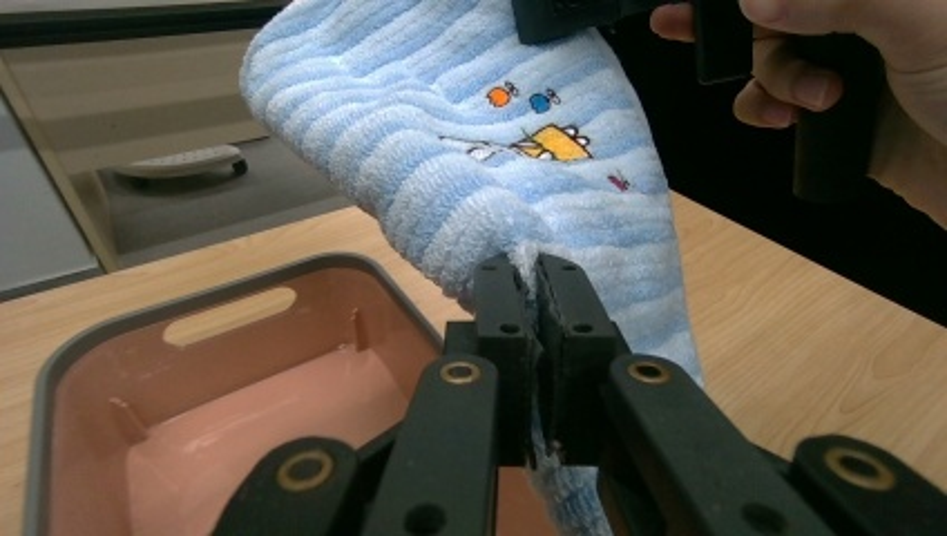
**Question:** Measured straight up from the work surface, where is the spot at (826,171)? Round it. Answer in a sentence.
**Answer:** Relative to the work surface, the height of the spot at (826,171) is 21 cm.

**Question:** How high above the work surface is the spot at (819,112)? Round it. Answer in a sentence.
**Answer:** Measured up from the work surface, the spot at (819,112) is at 23 cm.

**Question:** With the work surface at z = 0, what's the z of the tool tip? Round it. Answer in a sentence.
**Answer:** To bring its tips level with the work surface, the hand must descend 22 cm.

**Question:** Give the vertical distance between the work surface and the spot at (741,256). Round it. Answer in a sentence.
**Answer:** Relative to the work surface, the height of the spot at (741,256) is 0 cm.

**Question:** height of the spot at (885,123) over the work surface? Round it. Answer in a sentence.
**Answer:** Measured up from the work surface, the spot at (885,123) is at 23 cm.

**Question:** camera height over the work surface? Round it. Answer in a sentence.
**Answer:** The camera is 29 cm above the work surface.

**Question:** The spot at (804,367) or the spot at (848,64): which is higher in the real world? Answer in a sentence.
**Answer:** The one that's higher is the spot at (848,64).

